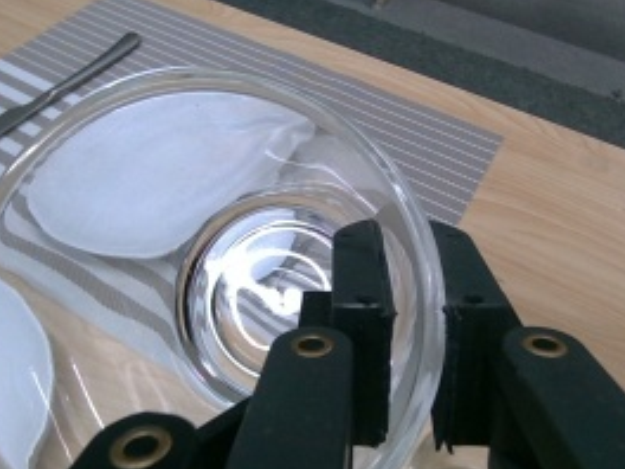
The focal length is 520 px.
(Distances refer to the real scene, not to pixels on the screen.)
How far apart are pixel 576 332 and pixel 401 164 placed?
183 mm

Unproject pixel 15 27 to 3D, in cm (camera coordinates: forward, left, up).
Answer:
(53.1, 29.5, 20.7)

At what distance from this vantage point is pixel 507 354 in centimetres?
6.8

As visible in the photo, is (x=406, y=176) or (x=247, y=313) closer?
(x=247, y=313)

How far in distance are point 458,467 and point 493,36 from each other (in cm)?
149.7

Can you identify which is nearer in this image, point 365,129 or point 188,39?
point 365,129

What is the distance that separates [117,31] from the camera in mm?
526

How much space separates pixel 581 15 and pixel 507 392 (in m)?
1.86

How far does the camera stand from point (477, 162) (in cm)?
41.6

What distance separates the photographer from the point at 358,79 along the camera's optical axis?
1.576 feet

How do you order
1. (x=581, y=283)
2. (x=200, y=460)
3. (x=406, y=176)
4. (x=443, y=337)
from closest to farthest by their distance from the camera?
(x=200, y=460) < (x=443, y=337) < (x=581, y=283) < (x=406, y=176)

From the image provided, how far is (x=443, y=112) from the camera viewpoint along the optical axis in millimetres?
451

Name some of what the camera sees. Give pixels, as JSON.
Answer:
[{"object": "glass", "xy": [145, 195]}]

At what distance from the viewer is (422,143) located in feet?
1.41

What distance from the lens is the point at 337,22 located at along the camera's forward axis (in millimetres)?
1546

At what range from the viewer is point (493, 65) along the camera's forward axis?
1.42 meters

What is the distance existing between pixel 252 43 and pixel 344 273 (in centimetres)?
47.3

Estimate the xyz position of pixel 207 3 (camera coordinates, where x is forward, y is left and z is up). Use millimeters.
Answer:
(555, 111, 247)
